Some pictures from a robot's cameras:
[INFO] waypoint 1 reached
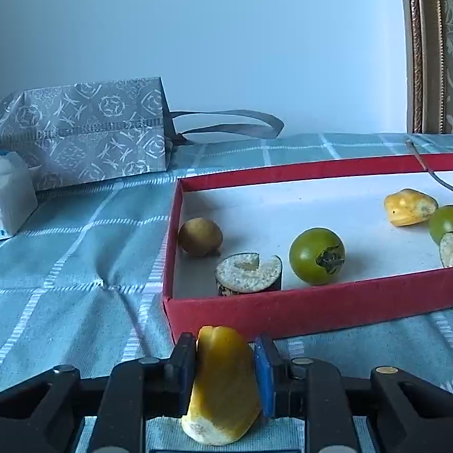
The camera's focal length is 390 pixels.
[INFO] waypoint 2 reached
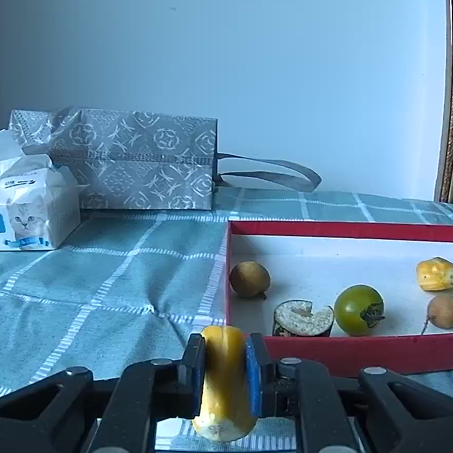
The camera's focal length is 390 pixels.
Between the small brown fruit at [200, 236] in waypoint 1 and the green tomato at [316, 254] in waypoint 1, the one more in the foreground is the green tomato.
